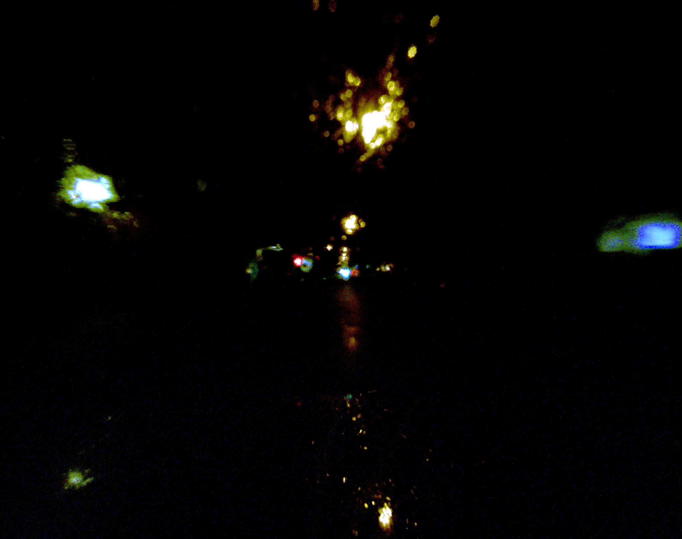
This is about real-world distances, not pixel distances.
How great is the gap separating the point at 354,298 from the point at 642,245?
11.1m

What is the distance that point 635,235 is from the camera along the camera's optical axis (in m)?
8.06

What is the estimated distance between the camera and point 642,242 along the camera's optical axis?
25.9ft

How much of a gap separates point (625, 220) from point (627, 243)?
1.18 meters

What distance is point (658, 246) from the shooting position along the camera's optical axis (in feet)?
24.6

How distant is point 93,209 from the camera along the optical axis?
22520 millimetres

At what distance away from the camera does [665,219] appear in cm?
691

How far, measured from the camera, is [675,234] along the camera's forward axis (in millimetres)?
7091

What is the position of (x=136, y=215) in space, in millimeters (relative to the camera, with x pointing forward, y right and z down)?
(17545, -15100, -4111)

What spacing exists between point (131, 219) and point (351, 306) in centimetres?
1812

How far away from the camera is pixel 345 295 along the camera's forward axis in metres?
15.6

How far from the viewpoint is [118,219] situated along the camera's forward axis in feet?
57.6

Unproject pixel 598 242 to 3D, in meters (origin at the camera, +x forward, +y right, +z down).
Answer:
(8.46, 9.05, -1.04)

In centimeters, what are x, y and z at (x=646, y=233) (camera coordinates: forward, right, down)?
(777, 988, -124)

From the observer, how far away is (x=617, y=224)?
824 centimetres
